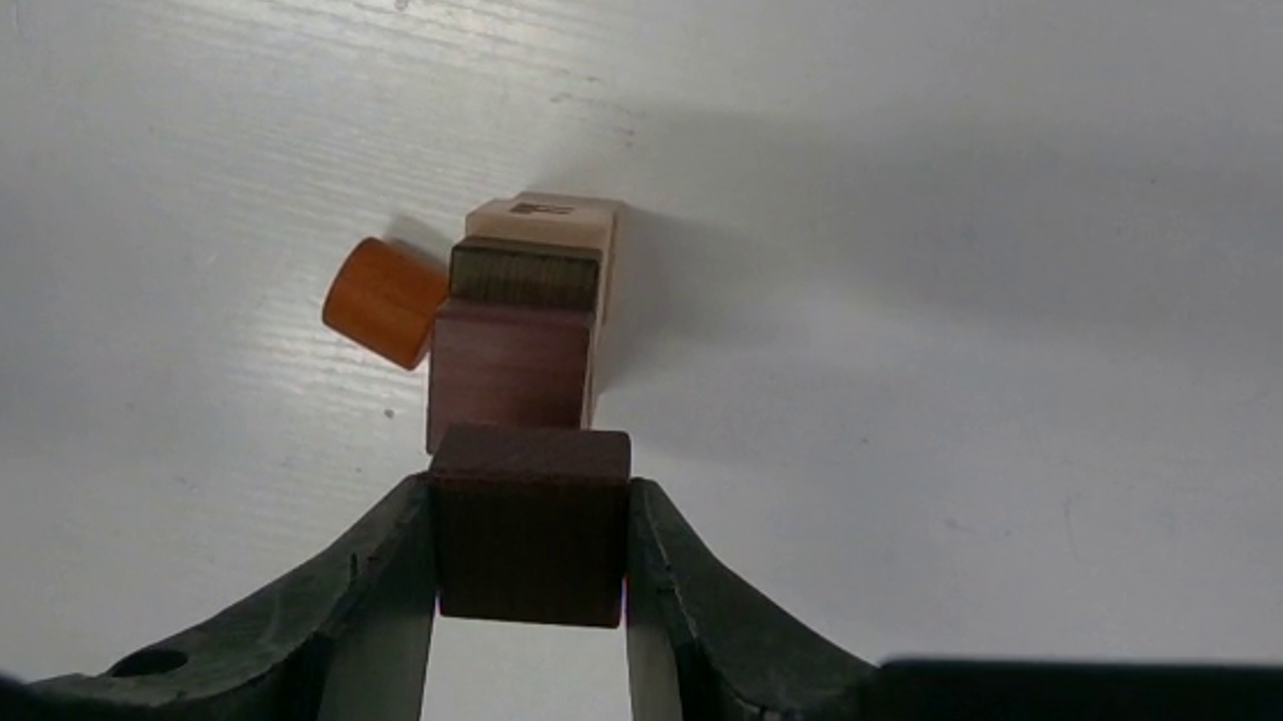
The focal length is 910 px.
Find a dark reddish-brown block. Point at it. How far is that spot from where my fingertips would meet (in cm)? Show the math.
Where the fingertips would meet: pixel (532, 501), depth ≈ 14.9 cm
Dark reddish-brown block: pixel (528, 498), depth ≈ 14.1 cm
Forward = object depth - fingertip depth = 14.1 - 14.9 = -0.8 cm
Right of the fingertips ≈ 0.0 cm
Down from the fingertips ≈ -0.1 cm
Total distance = √(forward² + right² + down²) = √((-0.8)² + 0.0² + (-0.1)²) = 0.8 cm
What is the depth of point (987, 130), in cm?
24.7
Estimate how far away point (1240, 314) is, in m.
0.254
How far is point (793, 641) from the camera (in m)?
0.084
